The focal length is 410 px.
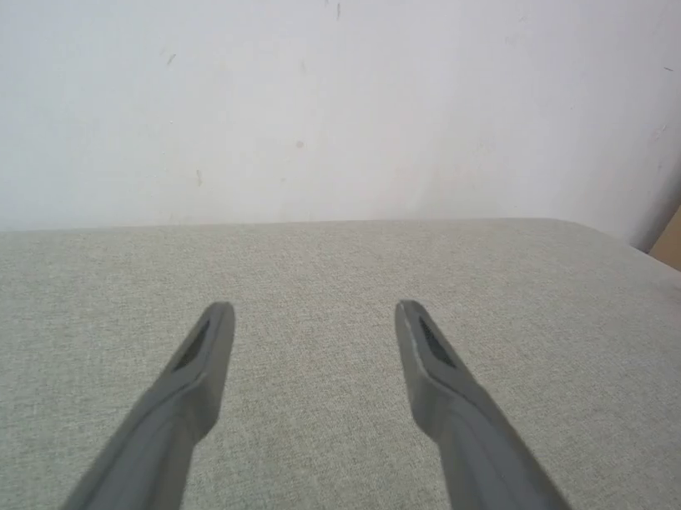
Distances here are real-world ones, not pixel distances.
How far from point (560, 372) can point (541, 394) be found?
31 millimetres

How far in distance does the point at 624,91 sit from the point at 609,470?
0.715 meters

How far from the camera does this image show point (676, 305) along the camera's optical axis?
1.283 feet

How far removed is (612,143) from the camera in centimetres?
75.9

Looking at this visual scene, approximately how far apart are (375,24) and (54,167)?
385mm

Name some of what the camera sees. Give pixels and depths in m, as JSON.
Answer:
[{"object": "white wall", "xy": [300, 89], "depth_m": 0.478}]

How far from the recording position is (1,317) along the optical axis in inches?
8.46

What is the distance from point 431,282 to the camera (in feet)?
1.086

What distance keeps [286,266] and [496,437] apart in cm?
25.8

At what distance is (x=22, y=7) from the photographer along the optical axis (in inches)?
13.34

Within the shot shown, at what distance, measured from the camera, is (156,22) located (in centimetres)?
38.6

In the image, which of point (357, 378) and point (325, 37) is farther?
point (325, 37)

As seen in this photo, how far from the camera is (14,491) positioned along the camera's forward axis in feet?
0.462

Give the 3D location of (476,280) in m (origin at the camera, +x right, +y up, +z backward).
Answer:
(0.113, -0.022, -0.349)

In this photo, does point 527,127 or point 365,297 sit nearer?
point 365,297

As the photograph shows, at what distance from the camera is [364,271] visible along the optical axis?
0.330m

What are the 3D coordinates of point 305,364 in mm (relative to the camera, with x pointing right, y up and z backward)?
(-20, -60, -224)

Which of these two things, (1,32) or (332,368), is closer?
(332,368)
